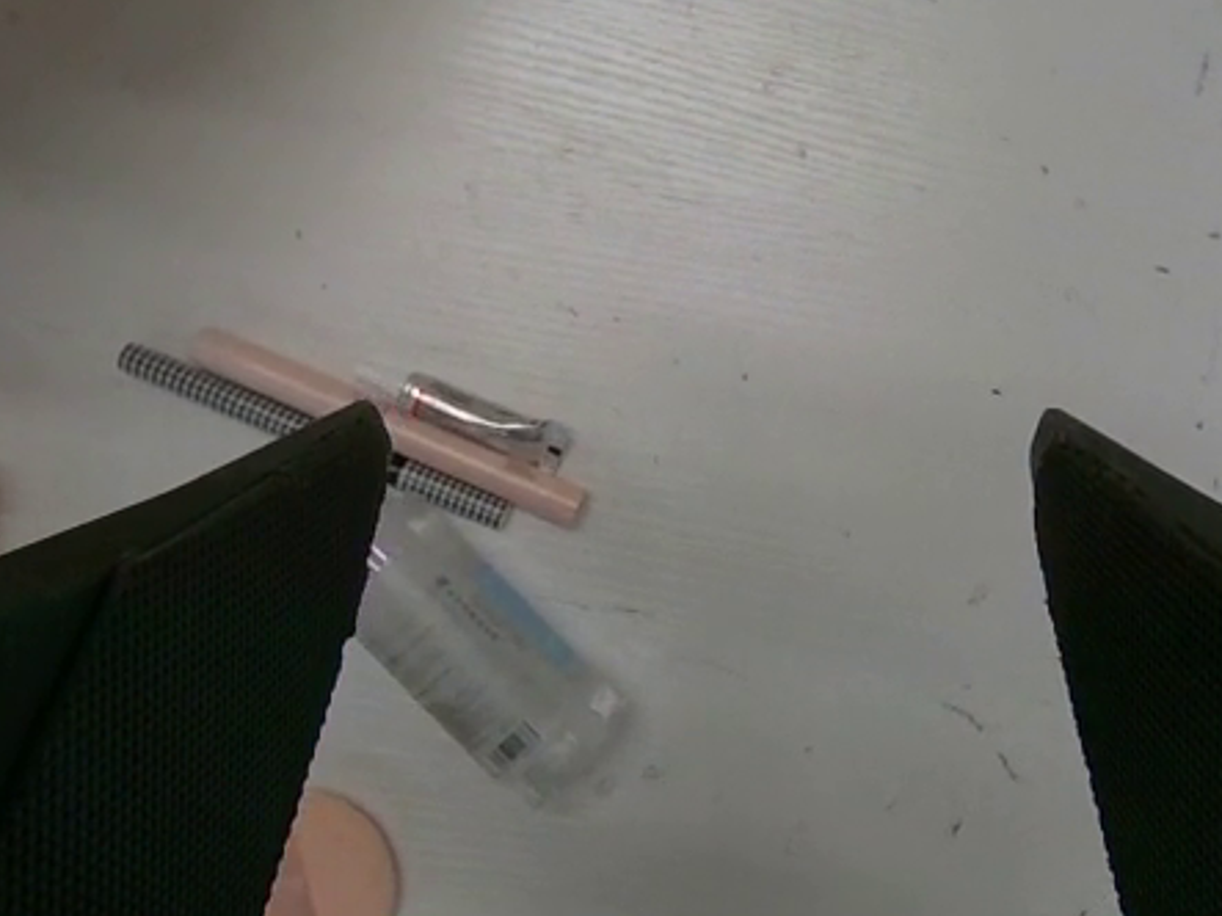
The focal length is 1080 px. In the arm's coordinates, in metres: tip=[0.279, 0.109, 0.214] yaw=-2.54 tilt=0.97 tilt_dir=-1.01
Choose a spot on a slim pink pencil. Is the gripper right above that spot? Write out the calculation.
Slim pink pencil: pixel (263, 371)
Going straight down, the gripper lands at: (700, 414)
Error right in the image ≈ -0.137 m
Error up in the image ≈ 0.012 m
Image right, in the arm's axes = (cos(yaw), sin(yaw)) = (cos(-2.54), sin(-2.54)) = (-0.824, -0.566)
Image up, in the arm's axes = (-sin(yaw), cos(yaw)) = (0.566, -0.824)
Move = error right × image right + error up × image up = -0.137 × (-0.824, -0.566) + 0.012 × (0.566, -0.824) = (0.120, 0.068) m
New position = tip + move = (0.279, 0.109) + (0.120, 0.068) = (0.399, 0.177) m
Distance to move = √(0.120² + 0.068²) = 0.138 m
Lined up (within 0.02 m)? 0.138 ≥ 0.02, so no
